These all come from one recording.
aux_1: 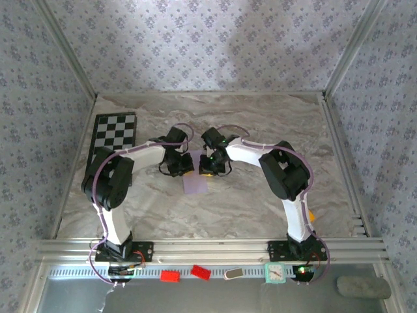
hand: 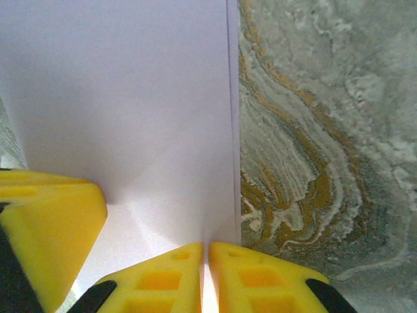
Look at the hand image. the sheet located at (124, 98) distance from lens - 8 centimeters
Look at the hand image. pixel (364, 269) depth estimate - 7 centimeters
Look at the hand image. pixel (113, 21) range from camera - 7 centimeters
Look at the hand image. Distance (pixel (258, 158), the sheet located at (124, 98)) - 5 centimeters
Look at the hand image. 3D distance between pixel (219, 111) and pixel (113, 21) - 4 centimeters
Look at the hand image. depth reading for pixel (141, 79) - 7 centimeters
